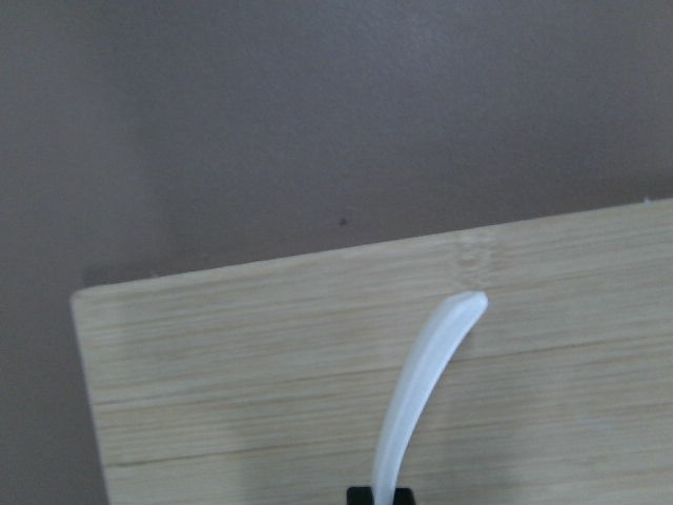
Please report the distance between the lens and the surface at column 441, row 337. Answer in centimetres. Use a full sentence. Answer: The surface at column 441, row 337 lies at roughly 16.1 centimetres from the camera.
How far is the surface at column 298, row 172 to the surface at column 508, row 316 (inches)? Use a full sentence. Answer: The surface at column 298, row 172 and the surface at column 508, row 316 sit about 3.5 inches from each other.
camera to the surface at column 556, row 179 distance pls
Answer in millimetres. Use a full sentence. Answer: The surface at column 556, row 179 lies at roughly 173 millimetres from the camera.
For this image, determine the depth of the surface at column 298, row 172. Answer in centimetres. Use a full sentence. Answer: The distance from the camera to the surface at column 298, row 172 is 18.0 centimetres.
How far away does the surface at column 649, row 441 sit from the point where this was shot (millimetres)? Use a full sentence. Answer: The camera sees the surface at column 649, row 441 at a depth of 158 millimetres.
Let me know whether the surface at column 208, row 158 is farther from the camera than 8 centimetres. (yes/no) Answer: yes
